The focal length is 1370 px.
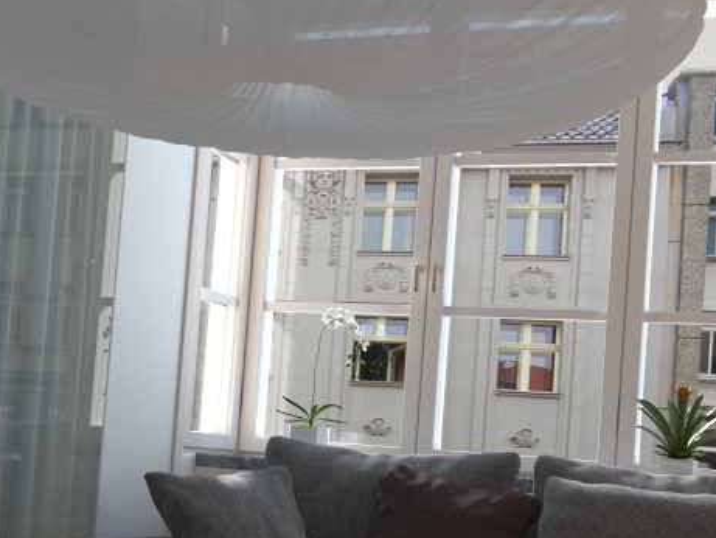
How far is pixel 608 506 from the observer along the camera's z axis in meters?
3.76

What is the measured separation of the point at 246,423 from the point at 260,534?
1166 millimetres

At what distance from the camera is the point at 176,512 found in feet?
12.7

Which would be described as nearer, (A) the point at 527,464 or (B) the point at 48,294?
(B) the point at 48,294

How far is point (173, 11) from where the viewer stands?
208 centimetres

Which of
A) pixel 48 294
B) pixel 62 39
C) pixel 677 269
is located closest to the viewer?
pixel 62 39

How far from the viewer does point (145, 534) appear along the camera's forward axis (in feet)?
14.4

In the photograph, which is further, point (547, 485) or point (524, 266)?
point (524, 266)

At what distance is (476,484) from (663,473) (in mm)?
639

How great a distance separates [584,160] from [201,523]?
6.11 ft

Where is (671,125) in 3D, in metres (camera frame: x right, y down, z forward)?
(13.40, -6.08, 60.45)

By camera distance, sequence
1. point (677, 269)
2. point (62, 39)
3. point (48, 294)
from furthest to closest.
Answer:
point (677, 269) → point (48, 294) → point (62, 39)

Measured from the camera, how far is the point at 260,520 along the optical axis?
3920mm

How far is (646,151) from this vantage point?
15.3 feet

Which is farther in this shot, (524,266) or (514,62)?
(524,266)

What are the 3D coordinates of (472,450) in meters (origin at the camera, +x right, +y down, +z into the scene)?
(5.22, 8.24, 62.37)

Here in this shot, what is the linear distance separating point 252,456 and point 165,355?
2.24 feet

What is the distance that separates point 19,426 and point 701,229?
57.7 metres

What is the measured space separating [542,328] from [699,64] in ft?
42.7

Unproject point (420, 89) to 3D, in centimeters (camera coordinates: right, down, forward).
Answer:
(10, -30, 233)

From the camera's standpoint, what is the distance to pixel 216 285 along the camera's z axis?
39.2 metres

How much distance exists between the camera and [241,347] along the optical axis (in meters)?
5.04

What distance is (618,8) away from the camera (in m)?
2.16
